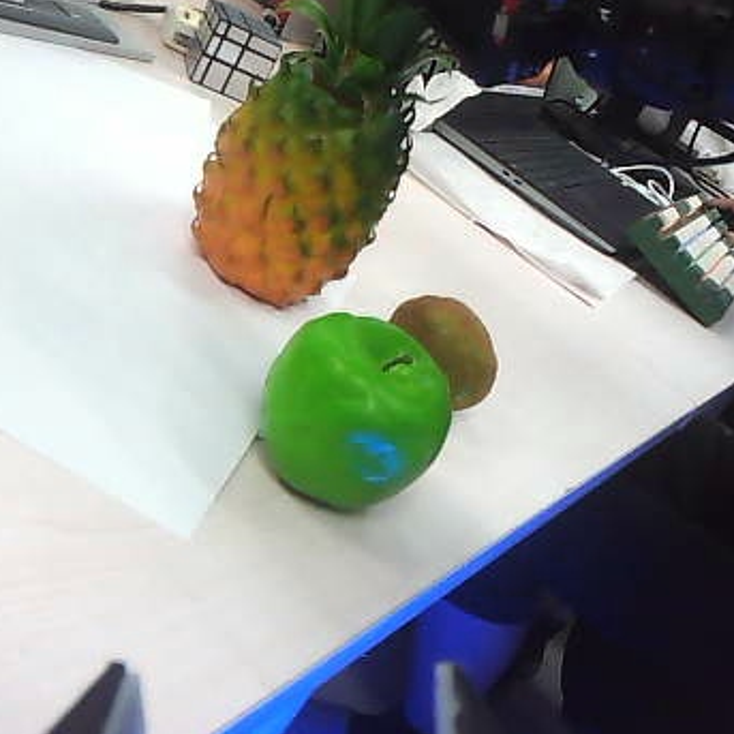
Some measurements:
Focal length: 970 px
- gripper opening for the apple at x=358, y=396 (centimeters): 7.5
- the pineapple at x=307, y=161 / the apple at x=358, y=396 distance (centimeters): 16.1
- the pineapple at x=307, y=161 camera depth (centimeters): 49.7
